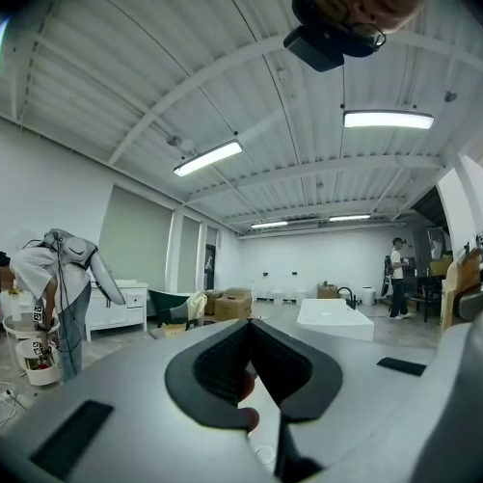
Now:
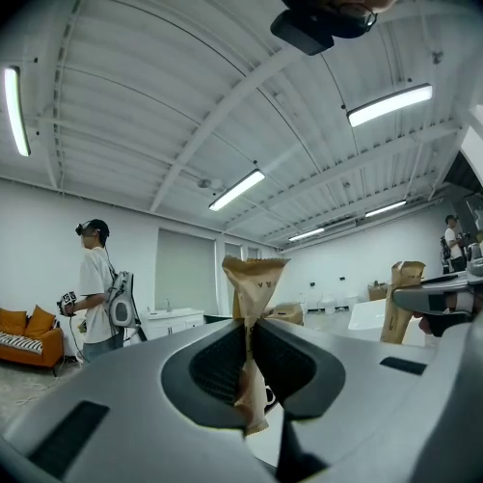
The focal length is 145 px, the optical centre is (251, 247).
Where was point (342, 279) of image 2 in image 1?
[294, 274]
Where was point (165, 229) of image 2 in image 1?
[120, 187]
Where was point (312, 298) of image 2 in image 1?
[263, 287]
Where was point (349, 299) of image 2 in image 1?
[298, 293]
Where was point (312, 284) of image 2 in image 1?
[265, 274]
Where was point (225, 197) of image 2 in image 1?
[193, 163]
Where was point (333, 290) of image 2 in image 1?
[284, 283]
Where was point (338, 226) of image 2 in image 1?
[301, 223]
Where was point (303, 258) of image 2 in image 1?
[260, 248]
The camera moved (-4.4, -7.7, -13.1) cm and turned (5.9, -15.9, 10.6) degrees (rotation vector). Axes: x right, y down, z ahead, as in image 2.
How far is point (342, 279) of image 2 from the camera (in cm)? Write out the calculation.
Match in image 1: (294, 274)
Lens distortion: too large to triangulate
Depth by eye ≈ 424.6 cm
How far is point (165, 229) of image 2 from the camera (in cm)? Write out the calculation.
Match in image 1: (120, 187)
Lens distortion: too large to triangulate
Depth by eye ≈ 290.2 cm
